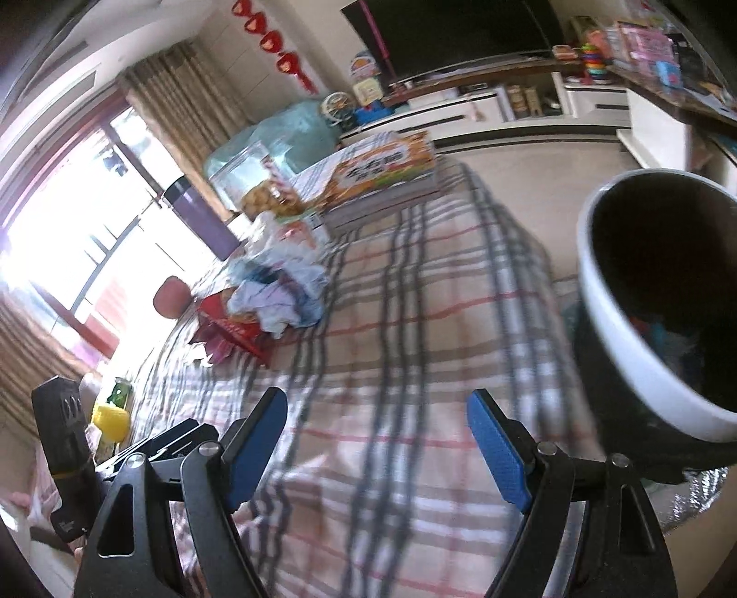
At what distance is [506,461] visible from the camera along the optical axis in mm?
72

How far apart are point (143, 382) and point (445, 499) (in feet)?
1.79

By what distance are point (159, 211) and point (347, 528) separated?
377.4 cm

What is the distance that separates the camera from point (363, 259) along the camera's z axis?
0.24m

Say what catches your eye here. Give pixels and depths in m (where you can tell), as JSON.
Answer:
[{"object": "crumpled bag", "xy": [280, 295], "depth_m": 0.201}, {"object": "white-rimmed black bin", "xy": [663, 313]}, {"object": "red wrapper", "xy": [230, 329], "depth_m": 0.210}, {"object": "boxed book", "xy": [383, 170], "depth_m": 0.315}]

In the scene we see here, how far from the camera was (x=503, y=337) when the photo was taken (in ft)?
0.43

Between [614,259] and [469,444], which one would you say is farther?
[614,259]

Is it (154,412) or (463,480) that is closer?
(463,480)

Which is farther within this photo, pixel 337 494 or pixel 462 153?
pixel 462 153

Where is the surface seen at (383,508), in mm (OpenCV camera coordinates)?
(4, 94, 116)

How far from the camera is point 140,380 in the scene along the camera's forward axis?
0.41 m

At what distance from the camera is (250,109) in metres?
2.00

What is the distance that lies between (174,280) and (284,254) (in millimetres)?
420

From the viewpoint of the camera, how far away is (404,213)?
0.27 m

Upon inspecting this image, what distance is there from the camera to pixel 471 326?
0.15 m

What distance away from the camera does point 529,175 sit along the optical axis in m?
1.02

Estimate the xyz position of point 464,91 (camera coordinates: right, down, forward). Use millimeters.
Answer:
(512, -1268, 1180)

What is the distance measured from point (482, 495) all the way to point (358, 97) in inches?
84.04
